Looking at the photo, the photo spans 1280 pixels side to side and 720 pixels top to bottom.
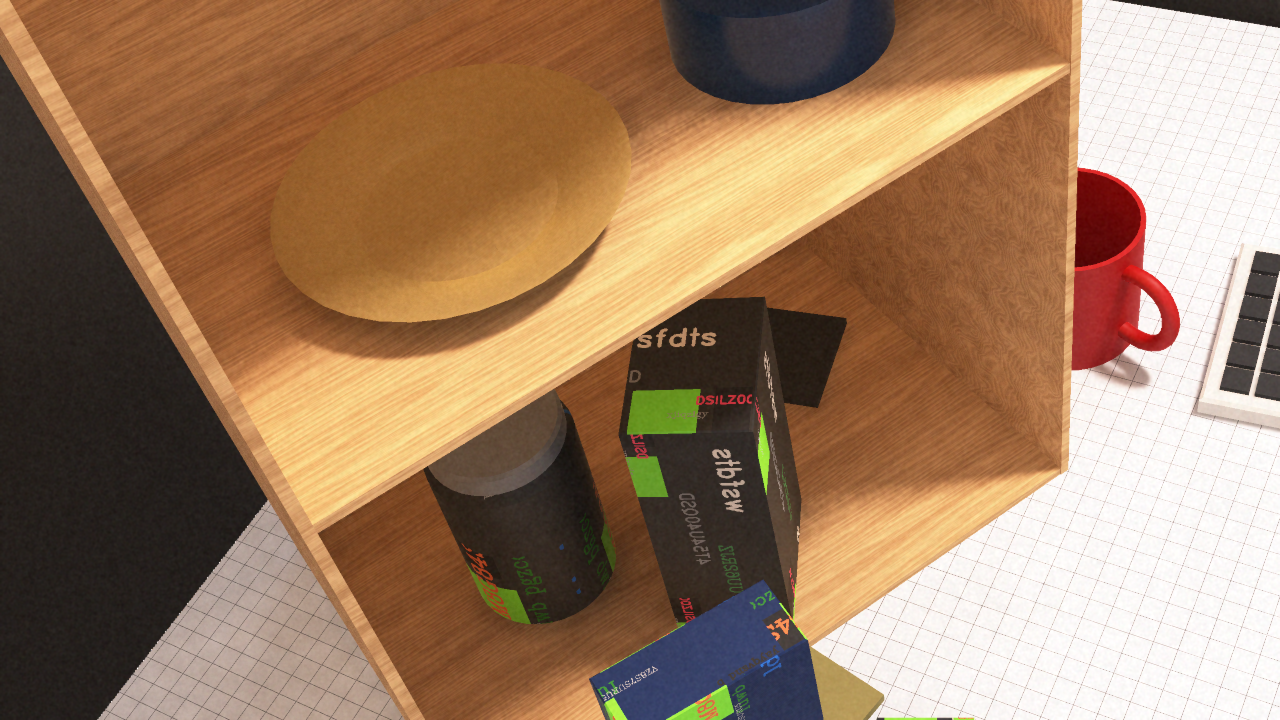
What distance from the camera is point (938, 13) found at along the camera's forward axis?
0.737 m

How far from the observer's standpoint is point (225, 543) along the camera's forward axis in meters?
1.438

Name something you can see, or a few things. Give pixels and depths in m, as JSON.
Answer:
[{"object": "box", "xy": [713, 455], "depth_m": 0.769}]

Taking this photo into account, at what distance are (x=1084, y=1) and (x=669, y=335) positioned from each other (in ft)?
1.837

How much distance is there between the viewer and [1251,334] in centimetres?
94.1

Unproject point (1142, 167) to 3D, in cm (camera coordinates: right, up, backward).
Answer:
(33.3, 12.8, -106.8)

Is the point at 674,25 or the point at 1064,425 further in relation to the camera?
the point at 1064,425

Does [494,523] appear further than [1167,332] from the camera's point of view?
No

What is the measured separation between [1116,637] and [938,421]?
17.0 centimetres

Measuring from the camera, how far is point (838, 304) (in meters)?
1.030

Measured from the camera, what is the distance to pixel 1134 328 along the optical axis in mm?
949

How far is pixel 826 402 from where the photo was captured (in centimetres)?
98.0

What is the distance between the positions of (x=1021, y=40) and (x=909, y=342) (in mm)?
313

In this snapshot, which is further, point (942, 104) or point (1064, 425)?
point (1064, 425)

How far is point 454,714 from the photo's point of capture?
88.4cm

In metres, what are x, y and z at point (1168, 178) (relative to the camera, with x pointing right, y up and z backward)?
(0.347, 0.119, -1.057)

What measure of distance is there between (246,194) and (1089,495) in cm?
49.0

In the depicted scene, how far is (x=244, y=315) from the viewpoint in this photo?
27.13 inches
